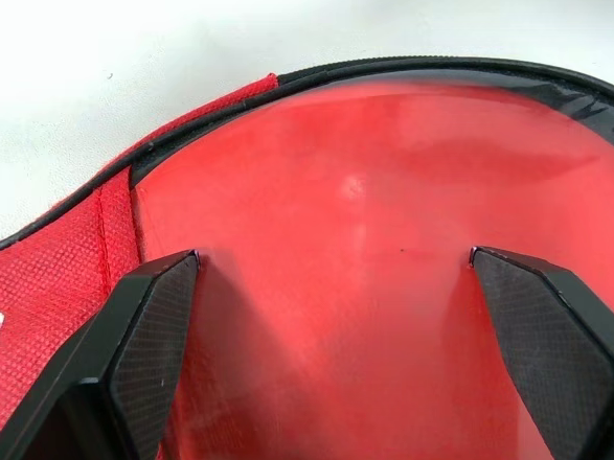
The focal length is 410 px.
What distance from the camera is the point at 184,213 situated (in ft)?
0.350

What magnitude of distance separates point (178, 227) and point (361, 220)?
1.86 inches

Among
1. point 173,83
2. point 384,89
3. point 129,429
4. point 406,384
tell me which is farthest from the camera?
point 173,83

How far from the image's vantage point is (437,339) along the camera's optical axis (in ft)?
0.317

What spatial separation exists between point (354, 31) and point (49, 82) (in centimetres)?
11.9

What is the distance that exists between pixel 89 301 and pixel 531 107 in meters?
0.130

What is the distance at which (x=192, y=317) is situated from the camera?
99 mm

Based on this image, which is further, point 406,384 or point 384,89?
point 384,89

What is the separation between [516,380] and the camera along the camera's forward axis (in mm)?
83

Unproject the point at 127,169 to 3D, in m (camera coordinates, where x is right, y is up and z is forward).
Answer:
(-0.056, 0.019, 0.127)

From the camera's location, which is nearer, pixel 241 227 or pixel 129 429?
pixel 129 429

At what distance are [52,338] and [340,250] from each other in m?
0.071

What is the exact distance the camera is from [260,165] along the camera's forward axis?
0.367 feet

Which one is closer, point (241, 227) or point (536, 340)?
point (536, 340)

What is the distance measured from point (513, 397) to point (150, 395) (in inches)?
2.99

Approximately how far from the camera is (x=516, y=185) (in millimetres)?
111

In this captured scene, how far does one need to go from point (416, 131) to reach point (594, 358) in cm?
7.1

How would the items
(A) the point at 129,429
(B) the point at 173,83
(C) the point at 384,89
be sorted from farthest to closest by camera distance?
(B) the point at 173,83 > (C) the point at 384,89 > (A) the point at 129,429

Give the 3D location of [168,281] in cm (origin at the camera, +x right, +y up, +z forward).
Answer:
(-2.7, -1.0, 8.0)

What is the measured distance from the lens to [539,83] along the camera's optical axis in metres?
0.124

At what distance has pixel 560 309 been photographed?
7.0 cm

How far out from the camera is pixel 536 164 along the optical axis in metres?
0.113

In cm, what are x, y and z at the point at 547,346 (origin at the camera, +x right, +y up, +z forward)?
(4.3, -2.1, 7.5)
